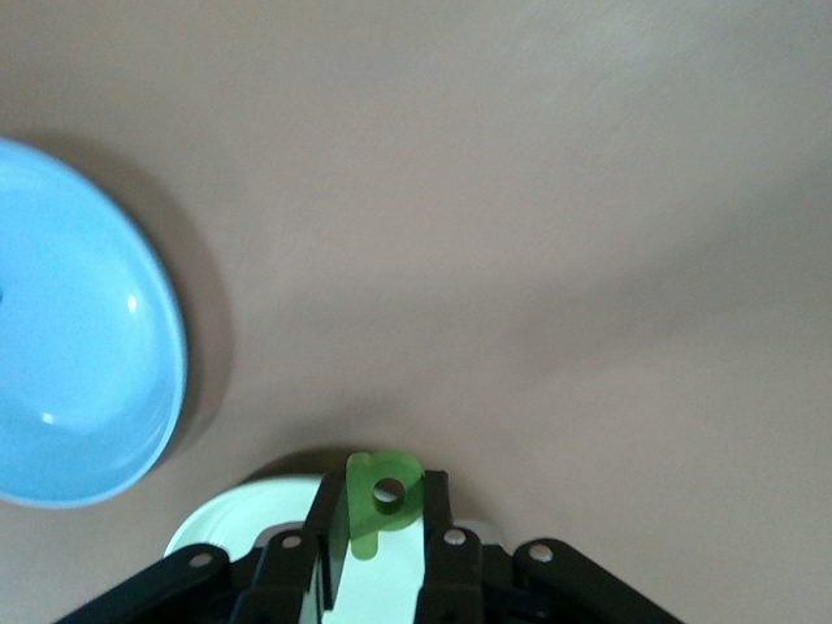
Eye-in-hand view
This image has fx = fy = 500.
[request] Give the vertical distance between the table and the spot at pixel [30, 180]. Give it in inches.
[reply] Its height is 0.8 inches.
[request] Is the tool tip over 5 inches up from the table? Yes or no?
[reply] No.
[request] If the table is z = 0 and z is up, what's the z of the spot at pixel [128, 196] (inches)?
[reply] Its height is 0.0 inches.
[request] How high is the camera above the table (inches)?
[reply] The camera is at 9.5 inches.
